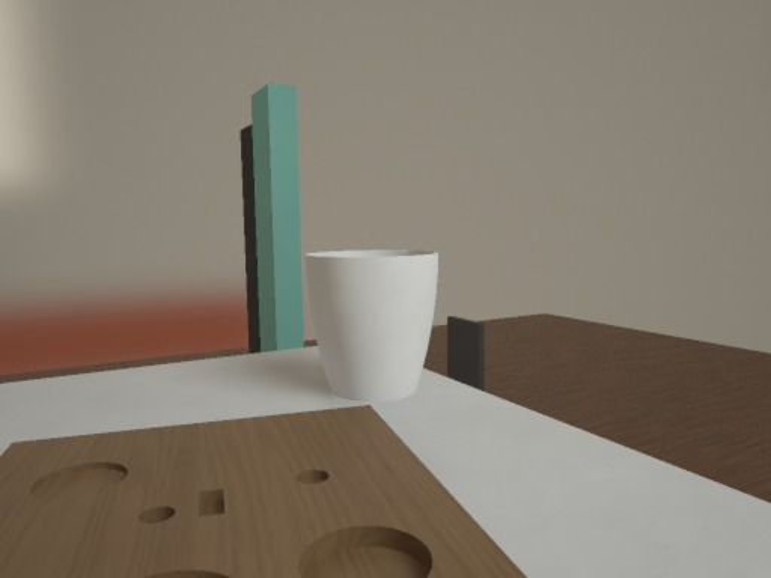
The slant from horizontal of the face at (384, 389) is 74 deg.
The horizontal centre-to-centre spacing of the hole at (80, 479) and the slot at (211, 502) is 7 cm.
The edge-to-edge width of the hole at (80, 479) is 4 cm.
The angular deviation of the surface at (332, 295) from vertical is 5 deg.
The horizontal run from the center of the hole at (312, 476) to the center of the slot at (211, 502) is 4 cm.
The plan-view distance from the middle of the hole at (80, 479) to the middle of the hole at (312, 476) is 10 cm.
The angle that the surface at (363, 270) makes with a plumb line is 2 deg.
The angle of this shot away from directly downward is 84 deg.
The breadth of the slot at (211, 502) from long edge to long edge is 1 cm.
